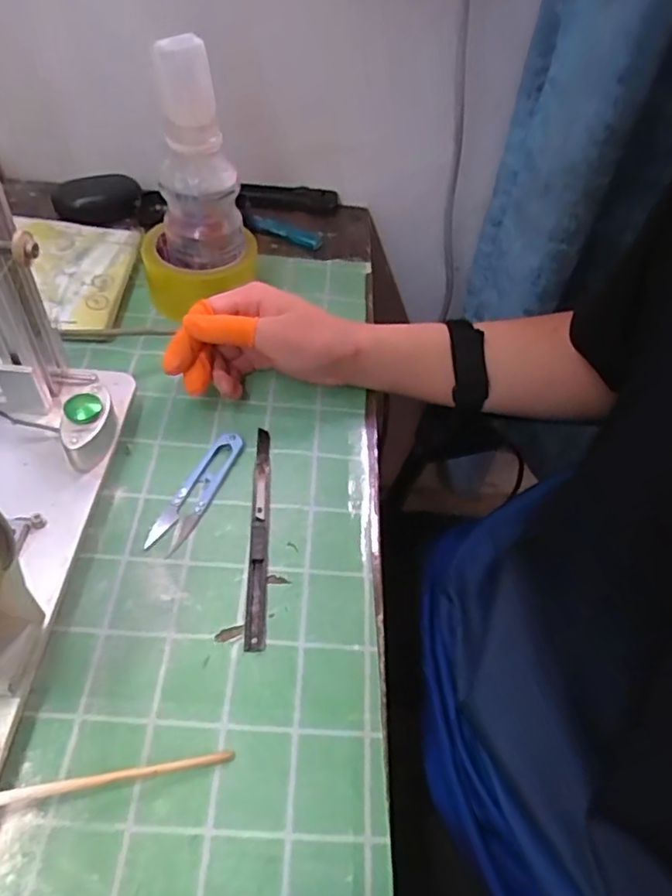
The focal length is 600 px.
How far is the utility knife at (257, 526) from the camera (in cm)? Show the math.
Edges: (262, 429), (254, 652)
Actual span across the view ≈ 14.7 cm
Apparent span = √((262 - 254)² + (652 - 429)²) = 223 px
Depth = focal length × actual span / apparent span = 600 × 14.7 / 223 = 39.6 cm
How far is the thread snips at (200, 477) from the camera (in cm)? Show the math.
Edges: (229, 433), (147, 550)
Actual span across the view ≈ 9.8 cm
Apparent span = √((229 - 147)² + (550 - 433)²) = 143 px
Depth = focal length × actual span / apparent span = 600 × 9.8 / 143 = 41.1 cm
